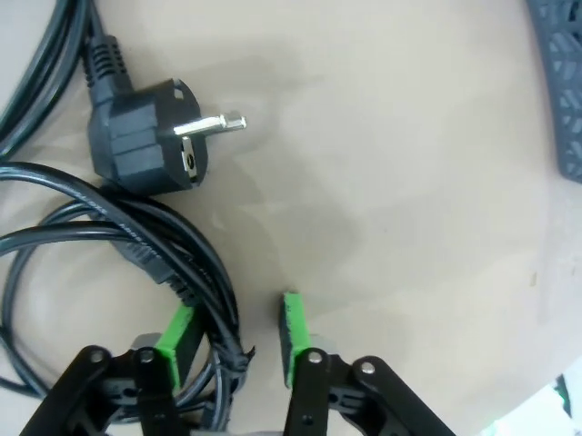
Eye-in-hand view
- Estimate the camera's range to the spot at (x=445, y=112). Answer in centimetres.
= 13.7
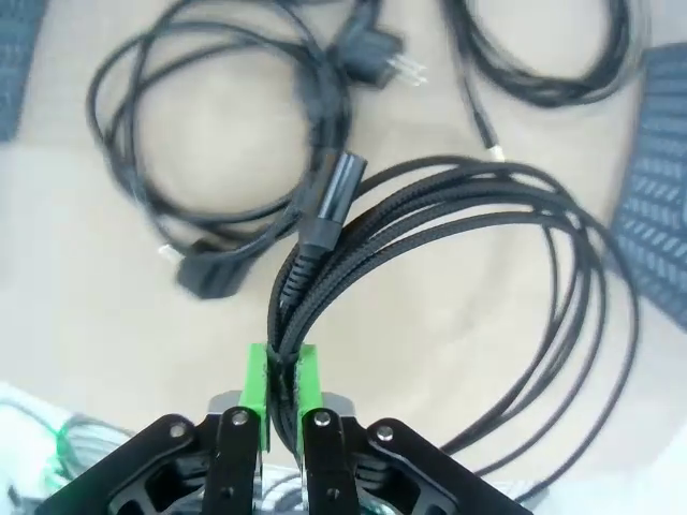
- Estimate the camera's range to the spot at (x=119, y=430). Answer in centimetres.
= 31.2
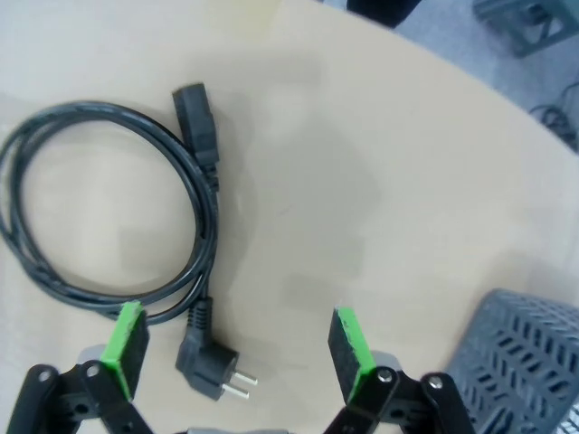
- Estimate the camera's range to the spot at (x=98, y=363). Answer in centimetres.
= 8.0
